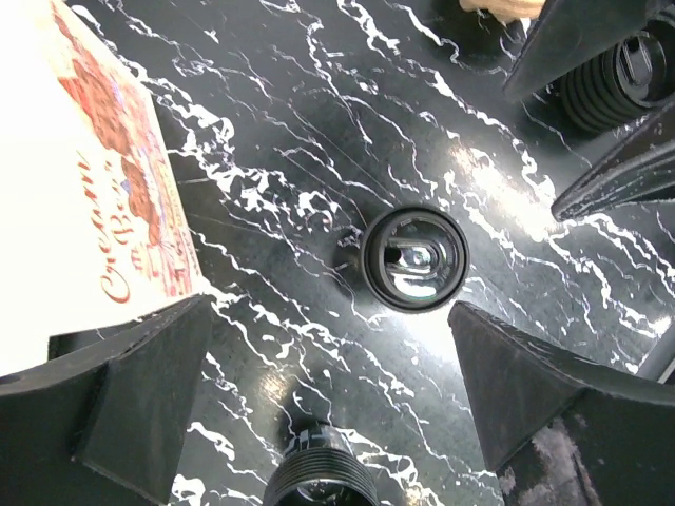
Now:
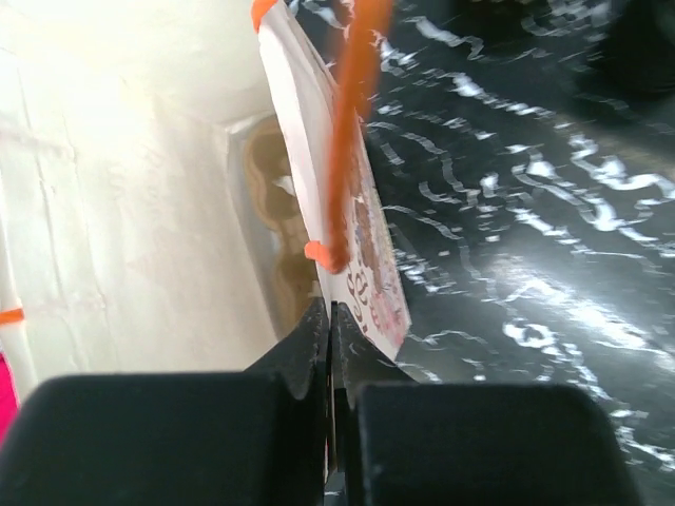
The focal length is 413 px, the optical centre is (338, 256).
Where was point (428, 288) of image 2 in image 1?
hidden
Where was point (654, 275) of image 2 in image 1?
[567, 285]
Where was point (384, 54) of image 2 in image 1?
[371, 32]
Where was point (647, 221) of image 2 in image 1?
[568, 238]
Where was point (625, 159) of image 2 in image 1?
[560, 183]
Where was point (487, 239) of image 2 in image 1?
hidden
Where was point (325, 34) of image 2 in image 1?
out of view
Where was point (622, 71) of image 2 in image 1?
[570, 107]
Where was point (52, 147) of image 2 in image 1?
out of view
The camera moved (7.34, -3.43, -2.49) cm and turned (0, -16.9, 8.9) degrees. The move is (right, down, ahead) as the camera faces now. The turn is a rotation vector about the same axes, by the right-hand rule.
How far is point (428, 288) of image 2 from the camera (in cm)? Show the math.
Match in image 1: hidden, so can't triangulate
Estimated depth ~ 41.5 cm
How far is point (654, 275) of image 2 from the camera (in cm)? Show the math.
Match in image 1: (567, 285)
Lens distortion: small
Corrected for the turn = (567, 285) rotated by (0, 16.9, -8.9) degrees = (766, 236)
Parallax in x = 766 - 654 = 112 px
Pixels from centre = 766 - 338 = 428 px
Depth = (focal length * move right - pixels from centre * move ahead) / parallax = (413 * 7.34 - 428 * (-2.49)) / 112 = (3031.42 - (-1065.72)) / 112 = 4097.14 / 112 = 36.6 cm
